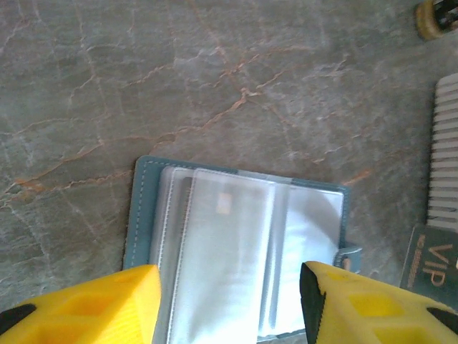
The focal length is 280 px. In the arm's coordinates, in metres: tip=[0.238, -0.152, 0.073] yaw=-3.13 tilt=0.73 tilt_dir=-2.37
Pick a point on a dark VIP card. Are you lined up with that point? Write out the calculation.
Dark VIP card: pixel (430, 274)
Where the gripper would land, going straight down: (171, 245)
Error right in the picture ≈ 0.092 m
Error up in the picture ≈ -0.011 m
Picture right, in the arm's axes = (cos(yaw), sin(yaw)) = (cos(-3.13), sin(-3.13)) = (-1.000, -0.012)
Picture up, in the arm's axes = (-sin(yaw), cos(yaw)) = (0.012, -1.000)
Move = error right × picture right + error up × picture up = 0.092 × (-1.000, -0.012) + (-0.011) × (0.012, -1.000) = (-0.092, 0.010) m
Target = tip + move = (0.238, -0.152) + (-0.092, 0.010) = (0.146, -0.142) m
Distance to move = √((-0.092)² + 0.010²) = 0.093 m
Lined up (within 0.02 m)? 0.093 ≥ 0.02, so no
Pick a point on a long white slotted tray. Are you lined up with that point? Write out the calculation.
Long white slotted tray: pixel (442, 206)
Where the gripper would land, going straight down: (171, 245)
Error right in the picture ≈ 0.267 m
Error up in the picture ≈ 0.004 m
Picture right, in the arm's axes = (cos(yaw), sin(yaw)) = (cos(-3.13), sin(-3.13)) = (-1.000, -0.012)
Picture up, in the arm's axes = (-sin(yaw), cos(yaw)) = (0.012, -1.000)
Move = error right × picture right + error up × picture up = 0.267 × (-1.000, -0.012) + 0.004 × (0.012, -1.000) = (-0.267, -0.007) m
Target = tip + move = (0.238, -0.152) + (-0.267, -0.007) = (-0.029, -0.159) m
Distance to move = √((-0.267)² + (-0.007)²) = 0.267 m
Lined up (within 0.02 m)? 0.267 ≥ 0.02, so no
